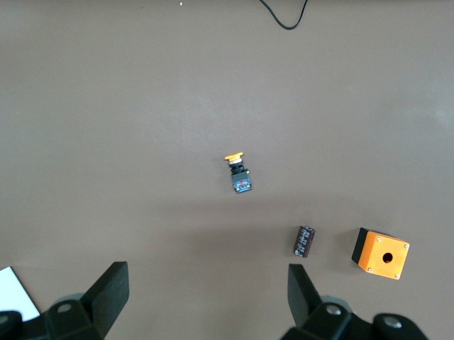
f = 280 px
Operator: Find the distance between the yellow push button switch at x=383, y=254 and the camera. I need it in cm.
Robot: 54.1 centimeters
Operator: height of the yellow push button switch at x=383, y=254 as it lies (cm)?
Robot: 6.2 centimeters
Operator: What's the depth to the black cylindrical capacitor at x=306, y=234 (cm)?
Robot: 57.1 centimeters
